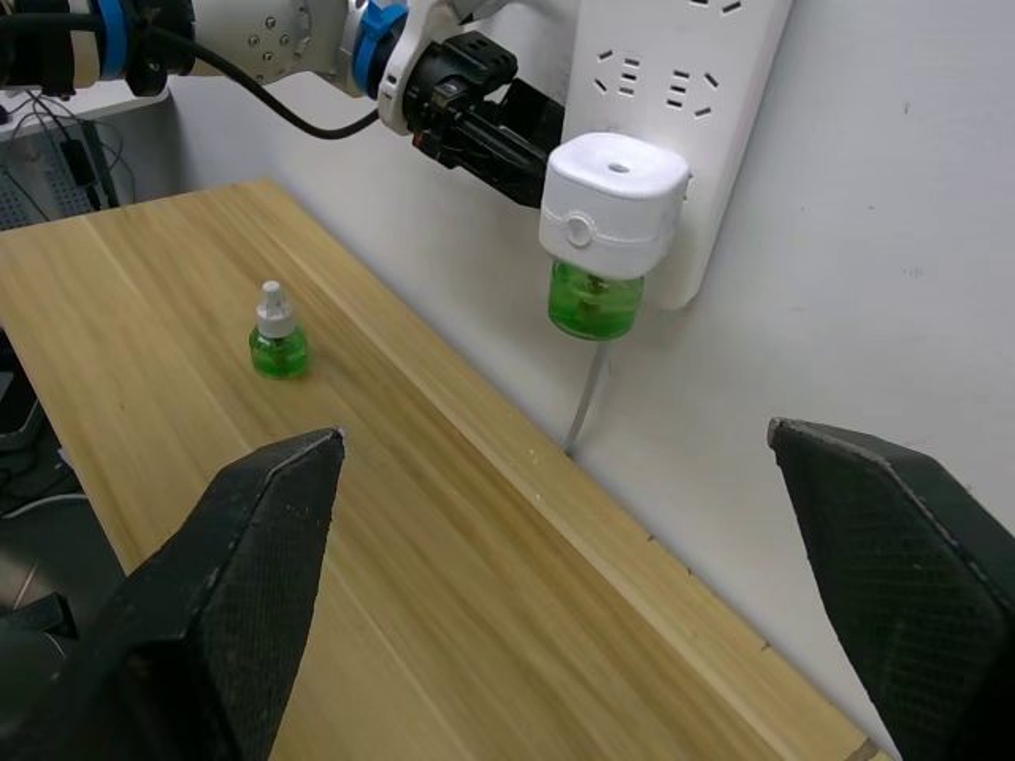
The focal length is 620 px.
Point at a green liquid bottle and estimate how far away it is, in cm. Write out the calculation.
Pixel: (276, 340)
Opposite edges: (254, 329), (302, 329)
Size in the image = 302 - 254 = 48 px
Real size ≈ 3.5 cm
Depth = focal length * real size / size in the image = 620 * 3.5 / 48 = 45.2 cm
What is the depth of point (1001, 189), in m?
0.23
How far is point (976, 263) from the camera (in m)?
0.24
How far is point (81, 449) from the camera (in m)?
0.44
